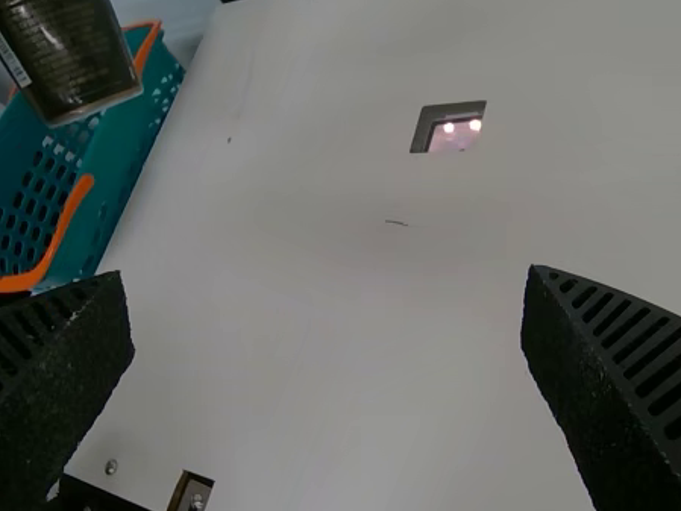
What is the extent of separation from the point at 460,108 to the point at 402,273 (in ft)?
0.530

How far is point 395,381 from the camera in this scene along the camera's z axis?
444mm

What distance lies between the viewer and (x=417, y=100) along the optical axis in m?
0.561

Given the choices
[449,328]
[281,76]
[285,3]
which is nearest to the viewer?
[449,328]

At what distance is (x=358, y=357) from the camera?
18.43 inches

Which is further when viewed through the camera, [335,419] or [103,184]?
[103,184]

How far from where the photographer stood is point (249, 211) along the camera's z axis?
1.997 feet

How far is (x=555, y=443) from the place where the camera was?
36.9cm

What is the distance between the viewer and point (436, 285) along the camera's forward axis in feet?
1.518

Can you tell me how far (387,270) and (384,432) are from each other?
13.3cm

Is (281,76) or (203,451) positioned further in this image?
(281,76)

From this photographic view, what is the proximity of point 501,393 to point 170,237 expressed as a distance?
0.405 meters

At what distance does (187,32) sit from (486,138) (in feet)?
1.997

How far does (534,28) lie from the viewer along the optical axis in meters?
0.528

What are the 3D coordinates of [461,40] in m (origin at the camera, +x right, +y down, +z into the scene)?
(0.114, -0.202, 0.567)

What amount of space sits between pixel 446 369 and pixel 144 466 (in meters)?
0.293

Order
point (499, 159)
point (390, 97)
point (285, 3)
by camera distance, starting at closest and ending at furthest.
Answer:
1. point (499, 159)
2. point (390, 97)
3. point (285, 3)

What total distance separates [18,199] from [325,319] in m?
0.587

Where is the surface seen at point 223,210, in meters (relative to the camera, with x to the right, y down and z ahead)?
(-0.121, -0.047, 0.629)

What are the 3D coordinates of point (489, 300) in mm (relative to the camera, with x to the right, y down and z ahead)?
(110, 34, 435)

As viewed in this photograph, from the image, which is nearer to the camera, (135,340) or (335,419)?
(335,419)

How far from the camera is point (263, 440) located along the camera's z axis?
47.9cm

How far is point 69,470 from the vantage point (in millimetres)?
571
